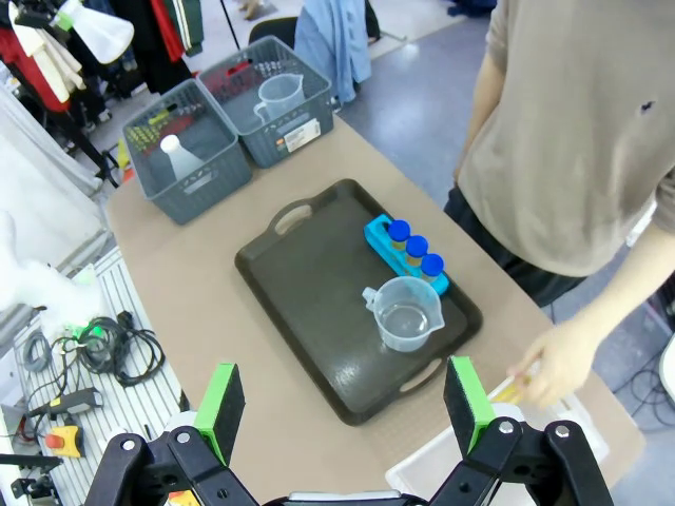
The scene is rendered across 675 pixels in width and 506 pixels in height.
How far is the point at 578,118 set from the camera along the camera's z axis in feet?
1.380

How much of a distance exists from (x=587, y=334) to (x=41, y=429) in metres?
1.260

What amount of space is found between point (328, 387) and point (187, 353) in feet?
0.923

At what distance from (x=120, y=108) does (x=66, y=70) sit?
1.306m

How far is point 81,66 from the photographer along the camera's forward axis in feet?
4.517

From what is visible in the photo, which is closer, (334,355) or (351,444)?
(351,444)

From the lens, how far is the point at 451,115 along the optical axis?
2.008m

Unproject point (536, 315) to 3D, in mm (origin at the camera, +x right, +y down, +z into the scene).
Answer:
(347, 98, 608)

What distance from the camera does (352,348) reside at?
63.3 centimetres

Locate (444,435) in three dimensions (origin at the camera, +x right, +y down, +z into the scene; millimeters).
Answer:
(165, 274, 538)

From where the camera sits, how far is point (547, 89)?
1.436 ft

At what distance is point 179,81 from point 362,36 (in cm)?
97.3

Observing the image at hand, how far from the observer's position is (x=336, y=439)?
57.6 cm

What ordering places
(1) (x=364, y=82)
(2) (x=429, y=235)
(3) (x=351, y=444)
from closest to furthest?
(3) (x=351, y=444)
(2) (x=429, y=235)
(1) (x=364, y=82)

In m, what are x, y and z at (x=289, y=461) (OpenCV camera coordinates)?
(-0.081, 0.332, 0.569)

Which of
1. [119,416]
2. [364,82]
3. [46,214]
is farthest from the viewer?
[364,82]

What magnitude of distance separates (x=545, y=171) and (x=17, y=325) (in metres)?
2.680

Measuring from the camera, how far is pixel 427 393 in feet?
1.922

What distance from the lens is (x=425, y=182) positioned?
6.038 ft

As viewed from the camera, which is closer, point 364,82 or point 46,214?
point 46,214

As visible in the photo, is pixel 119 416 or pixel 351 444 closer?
pixel 351 444

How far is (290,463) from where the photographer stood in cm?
56.8

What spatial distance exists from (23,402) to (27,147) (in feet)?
4.269
